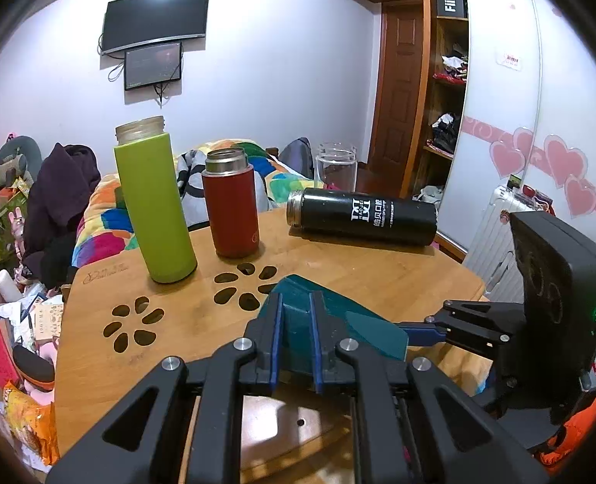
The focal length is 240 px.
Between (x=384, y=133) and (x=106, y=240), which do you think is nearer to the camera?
(x=106, y=240)

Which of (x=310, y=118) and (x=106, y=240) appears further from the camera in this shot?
(x=310, y=118)

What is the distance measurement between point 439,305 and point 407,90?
2343 mm

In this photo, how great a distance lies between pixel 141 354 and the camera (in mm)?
162

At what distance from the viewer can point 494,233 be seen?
69.5cm

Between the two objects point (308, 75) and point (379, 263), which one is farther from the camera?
point (308, 75)

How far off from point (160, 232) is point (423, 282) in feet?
0.99

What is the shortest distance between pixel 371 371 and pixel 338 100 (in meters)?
2.41

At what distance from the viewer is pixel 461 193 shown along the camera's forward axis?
3.828 ft

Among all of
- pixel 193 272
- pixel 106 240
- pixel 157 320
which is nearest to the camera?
pixel 157 320

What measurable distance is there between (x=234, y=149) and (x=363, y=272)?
8.22 inches

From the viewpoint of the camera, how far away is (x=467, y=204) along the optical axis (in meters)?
1.15

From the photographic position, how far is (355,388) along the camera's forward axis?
2.50 inches

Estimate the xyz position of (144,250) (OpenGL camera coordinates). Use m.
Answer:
(-0.169, -0.010, -0.221)

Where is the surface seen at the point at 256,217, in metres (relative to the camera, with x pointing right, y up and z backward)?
(-0.051, 0.030, -0.288)

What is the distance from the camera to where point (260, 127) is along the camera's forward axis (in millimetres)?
1752

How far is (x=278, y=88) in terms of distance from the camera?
1631mm

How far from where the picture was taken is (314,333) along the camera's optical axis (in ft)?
0.29

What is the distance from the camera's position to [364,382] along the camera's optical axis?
0.198ft

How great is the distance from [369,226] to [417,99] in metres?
2.18

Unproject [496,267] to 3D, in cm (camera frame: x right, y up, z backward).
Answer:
(81.1, -10.7, -70.7)

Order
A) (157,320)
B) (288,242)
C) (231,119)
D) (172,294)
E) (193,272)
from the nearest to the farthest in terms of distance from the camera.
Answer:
(157,320), (172,294), (193,272), (288,242), (231,119)

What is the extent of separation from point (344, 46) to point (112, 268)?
2.46 meters
